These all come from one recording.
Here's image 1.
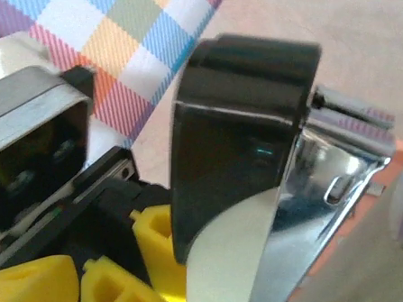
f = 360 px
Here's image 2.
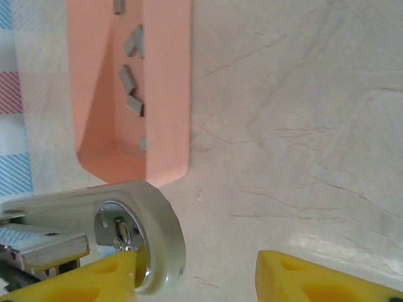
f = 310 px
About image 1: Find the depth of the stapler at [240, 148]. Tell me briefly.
It's roughly 6.7 centimeters from the lens.
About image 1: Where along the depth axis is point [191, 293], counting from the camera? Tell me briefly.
It's about 11.0 centimeters away.
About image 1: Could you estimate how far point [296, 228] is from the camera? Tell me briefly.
8.5 centimeters from the camera.
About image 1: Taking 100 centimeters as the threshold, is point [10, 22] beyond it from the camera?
no
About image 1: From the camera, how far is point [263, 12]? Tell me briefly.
60.7 centimeters.
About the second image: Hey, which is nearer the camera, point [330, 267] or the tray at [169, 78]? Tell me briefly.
Point [330, 267] is nearer the lens.
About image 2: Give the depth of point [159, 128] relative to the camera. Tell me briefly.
Depth: 22.0 centimeters.
